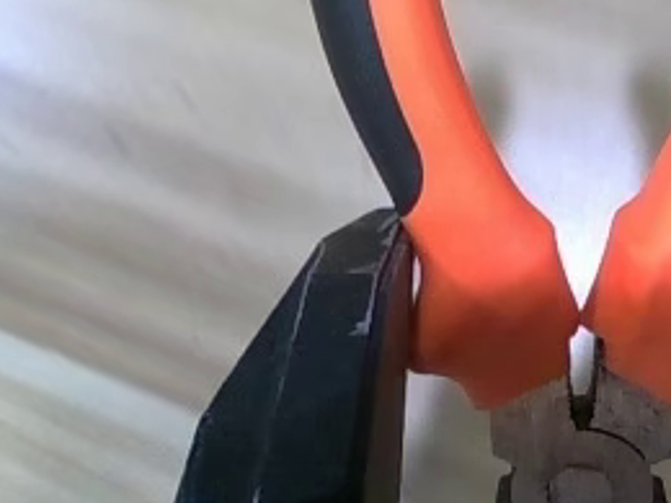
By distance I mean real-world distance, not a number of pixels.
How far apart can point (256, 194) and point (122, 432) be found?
0.063 m

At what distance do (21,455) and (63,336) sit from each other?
29 mm

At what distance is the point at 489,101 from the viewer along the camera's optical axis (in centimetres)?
24.3

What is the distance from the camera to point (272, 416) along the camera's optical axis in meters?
0.089

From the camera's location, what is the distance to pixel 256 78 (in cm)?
25.7

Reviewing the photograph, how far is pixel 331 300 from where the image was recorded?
0.101 m

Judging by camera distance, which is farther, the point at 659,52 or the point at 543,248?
the point at 659,52

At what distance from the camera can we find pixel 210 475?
8.5 cm

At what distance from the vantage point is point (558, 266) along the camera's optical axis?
113mm

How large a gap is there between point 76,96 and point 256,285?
0.221 ft

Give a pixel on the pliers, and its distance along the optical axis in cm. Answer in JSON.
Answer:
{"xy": [512, 282], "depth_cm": 11.2}

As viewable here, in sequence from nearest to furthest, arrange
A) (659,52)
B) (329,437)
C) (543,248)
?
(329,437) → (543,248) → (659,52)

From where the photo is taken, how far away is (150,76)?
0.862 ft

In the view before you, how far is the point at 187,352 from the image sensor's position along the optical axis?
25.1cm

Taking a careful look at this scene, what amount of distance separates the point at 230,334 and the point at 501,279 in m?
0.145

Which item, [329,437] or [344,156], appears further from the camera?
[344,156]

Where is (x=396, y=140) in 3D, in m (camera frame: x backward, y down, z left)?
(-0.108, -0.012, -0.006)

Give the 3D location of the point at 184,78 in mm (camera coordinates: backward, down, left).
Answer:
(-261, -43, 37)
